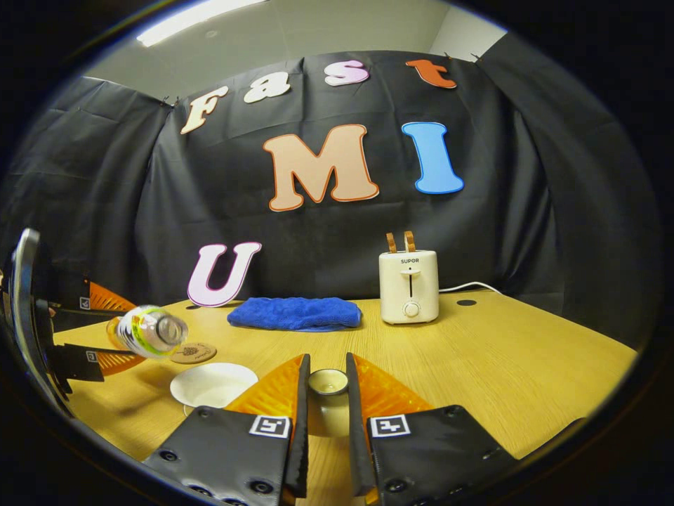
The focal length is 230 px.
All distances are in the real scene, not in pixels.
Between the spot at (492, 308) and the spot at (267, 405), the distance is 0.60 metres.
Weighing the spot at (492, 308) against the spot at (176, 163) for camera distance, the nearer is the spot at (492, 308).
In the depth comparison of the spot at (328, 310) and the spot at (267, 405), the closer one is the spot at (267, 405).
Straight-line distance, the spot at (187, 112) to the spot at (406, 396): 1.73 metres.
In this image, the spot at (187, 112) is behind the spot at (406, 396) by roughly 0.86 metres.
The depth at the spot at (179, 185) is 0.93 metres.
